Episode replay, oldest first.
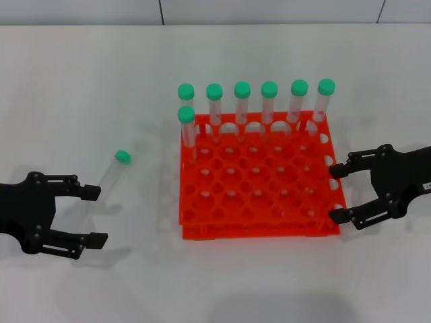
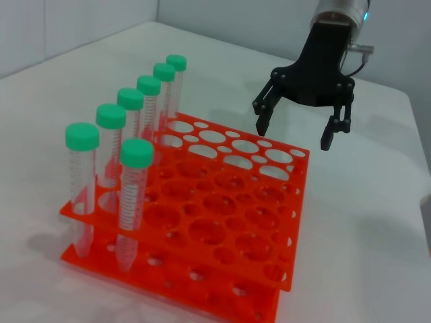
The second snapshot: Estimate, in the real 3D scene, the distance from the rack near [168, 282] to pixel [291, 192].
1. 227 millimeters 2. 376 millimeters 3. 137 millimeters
3
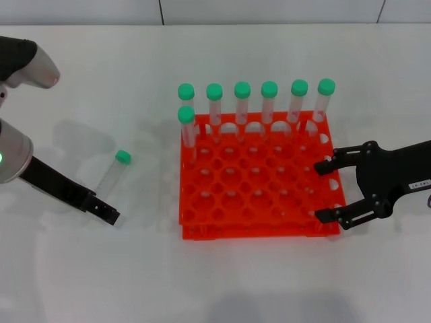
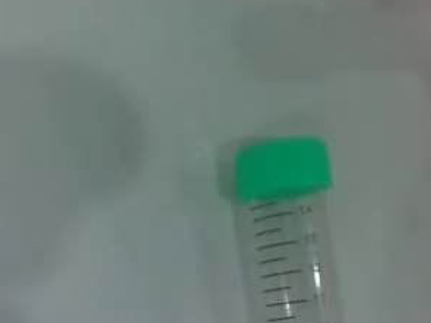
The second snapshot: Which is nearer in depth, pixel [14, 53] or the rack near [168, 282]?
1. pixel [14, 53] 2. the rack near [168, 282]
2
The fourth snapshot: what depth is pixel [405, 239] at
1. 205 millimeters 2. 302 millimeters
1
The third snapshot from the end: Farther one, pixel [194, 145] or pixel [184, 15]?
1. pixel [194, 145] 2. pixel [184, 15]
2
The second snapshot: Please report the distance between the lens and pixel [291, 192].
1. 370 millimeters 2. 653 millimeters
1
